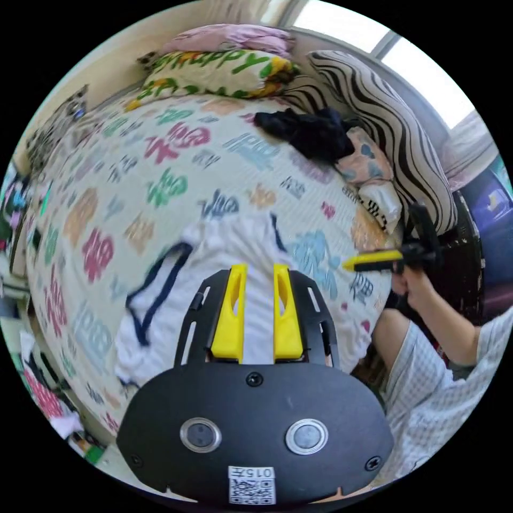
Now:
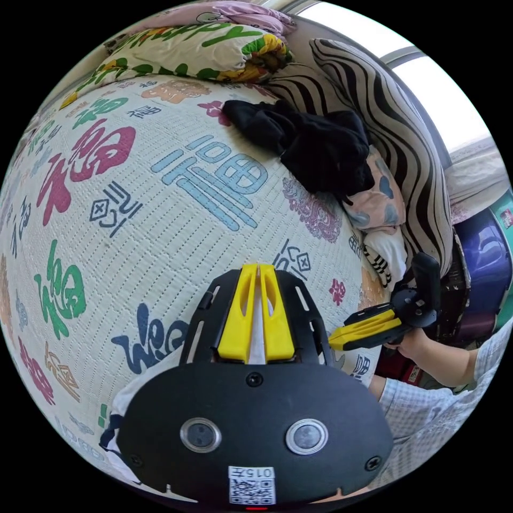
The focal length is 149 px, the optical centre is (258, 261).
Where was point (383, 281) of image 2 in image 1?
[381, 223]
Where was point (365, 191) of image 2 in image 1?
[349, 155]
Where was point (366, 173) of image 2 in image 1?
[346, 143]
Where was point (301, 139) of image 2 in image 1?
[299, 129]
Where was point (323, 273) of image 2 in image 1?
[317, 197]
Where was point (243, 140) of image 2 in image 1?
[266, 133]
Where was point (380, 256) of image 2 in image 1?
[371, 201]
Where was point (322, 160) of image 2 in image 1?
[313, 139]
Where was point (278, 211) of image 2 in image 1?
[286, 165]
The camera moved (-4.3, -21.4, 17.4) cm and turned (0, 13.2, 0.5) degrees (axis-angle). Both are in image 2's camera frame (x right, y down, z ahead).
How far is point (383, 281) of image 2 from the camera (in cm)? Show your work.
In image 1: (381, 223)
Lens distortion: too large to triangulate
Depth by eye ~ 36.3 cm
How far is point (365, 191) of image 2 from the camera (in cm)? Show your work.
In image 1: (349, 155)
Lens distortion: too large to triangulate
Depth by eye ~ 30.1 cm
